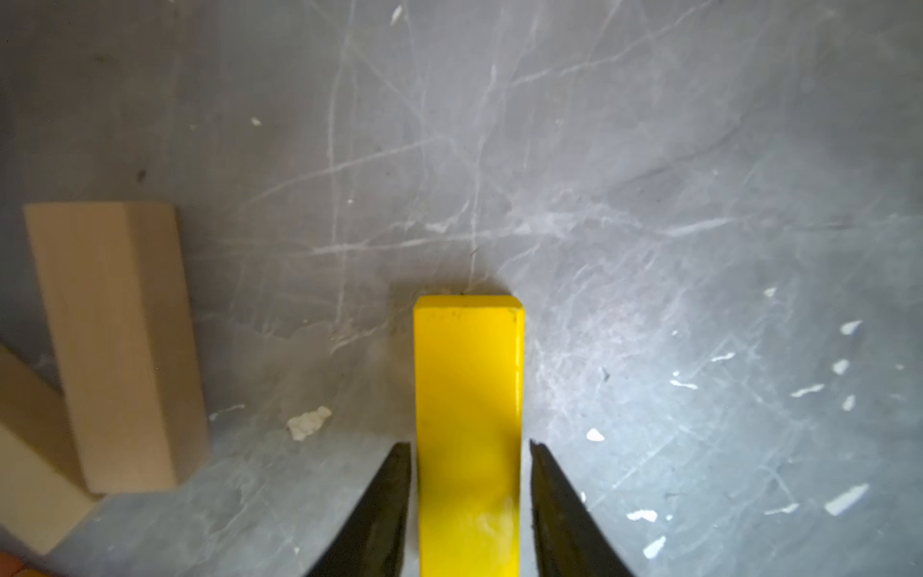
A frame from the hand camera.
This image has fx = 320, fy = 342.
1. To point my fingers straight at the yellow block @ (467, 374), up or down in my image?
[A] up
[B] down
A
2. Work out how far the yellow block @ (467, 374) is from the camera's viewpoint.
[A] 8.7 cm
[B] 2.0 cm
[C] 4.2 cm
A
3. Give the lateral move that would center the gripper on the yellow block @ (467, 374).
Right: 0.1 cm.
